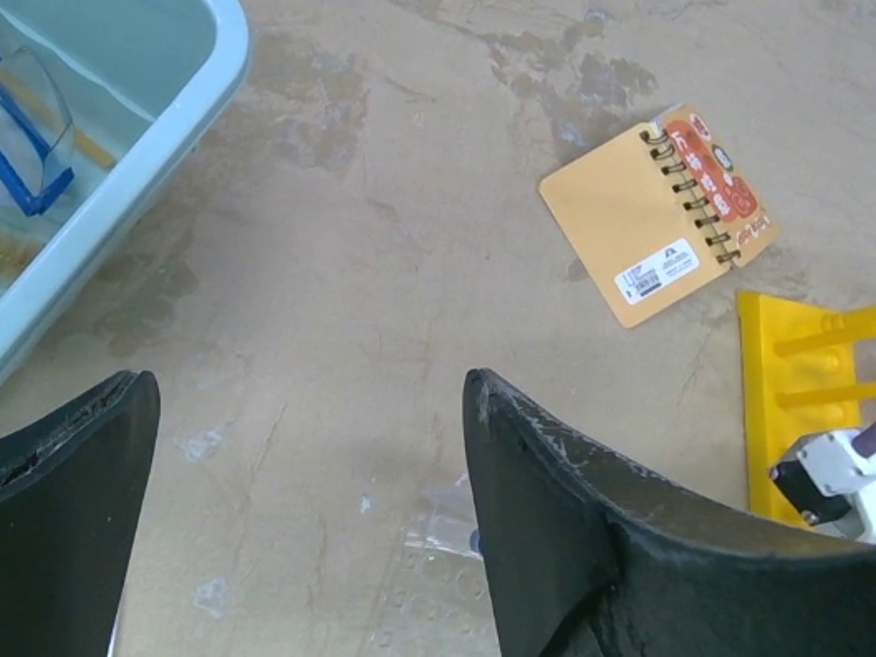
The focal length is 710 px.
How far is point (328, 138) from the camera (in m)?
0.411
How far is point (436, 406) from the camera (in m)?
0.384
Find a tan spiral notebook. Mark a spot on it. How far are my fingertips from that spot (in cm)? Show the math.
Where the fingertips would meet: pixel (307, 387), depth ≈ 14.8 cm
Tan spiral notebook: pixel (653, 202), depth ≈ 43.2 cm
Forward = object depth - fingertip depth = 43.2 - 14.8 = 28.4 cm
Right of the fingertips ≈ 19.6 cm
Down from the fingertips ≈ -6.4 cm
Straight-line distance = √(forward² + right² + down²) = √(28.4² + 19.6² + (-6.4)²) = 35.1 cm
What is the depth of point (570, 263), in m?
0.431
